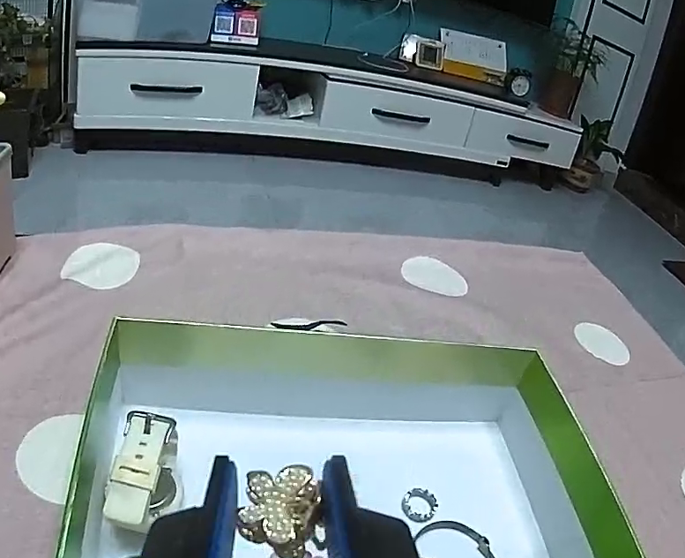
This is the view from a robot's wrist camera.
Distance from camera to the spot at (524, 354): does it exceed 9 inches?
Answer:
Yep.
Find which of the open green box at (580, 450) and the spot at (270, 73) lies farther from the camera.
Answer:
The spot at (270, 73).
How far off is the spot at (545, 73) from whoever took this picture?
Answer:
90.3 inches.
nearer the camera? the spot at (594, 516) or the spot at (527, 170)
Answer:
The spot at (594, 516).
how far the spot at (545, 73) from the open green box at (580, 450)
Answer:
95.0 inches.
